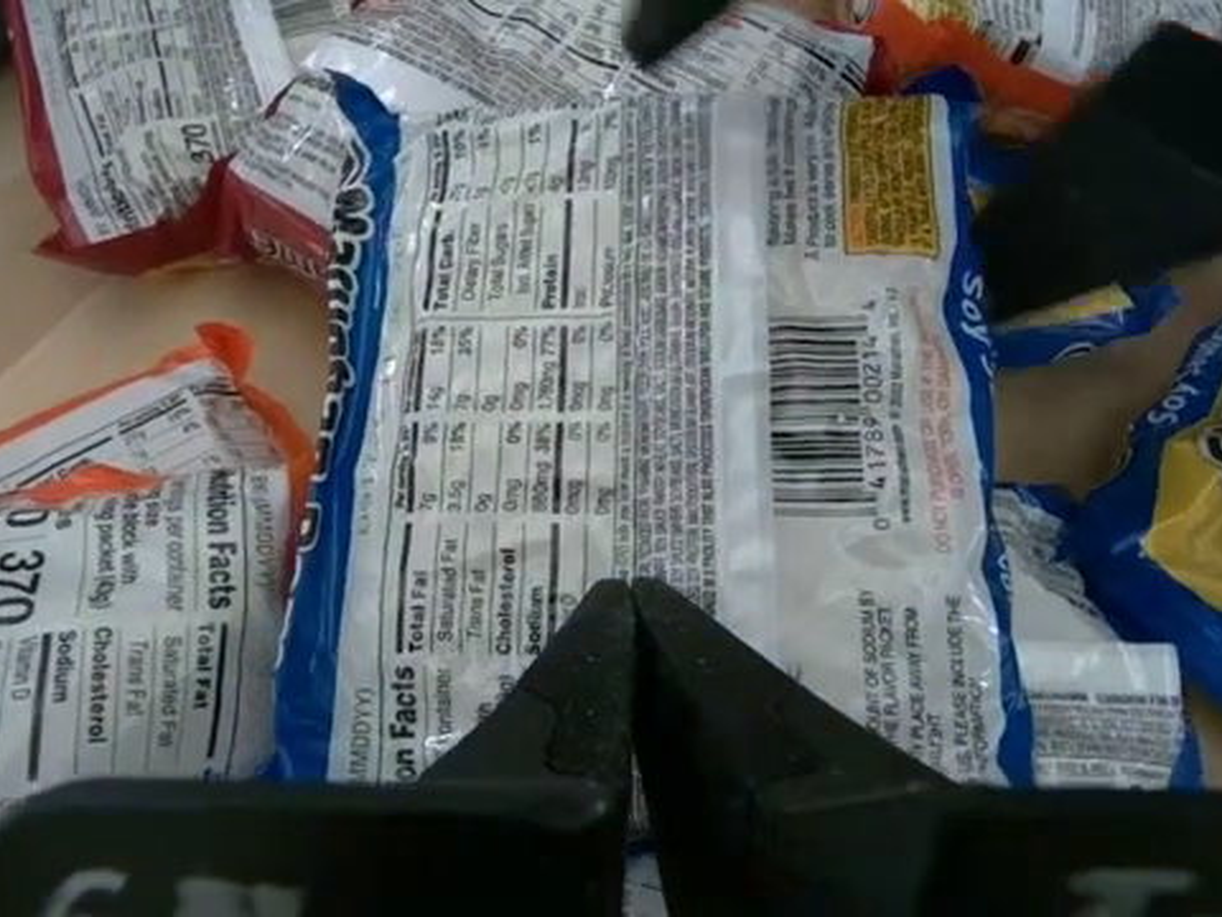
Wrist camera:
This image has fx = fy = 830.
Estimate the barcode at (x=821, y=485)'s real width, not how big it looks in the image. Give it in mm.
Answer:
14mm.
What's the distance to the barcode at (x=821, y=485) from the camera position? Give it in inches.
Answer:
4.9in.
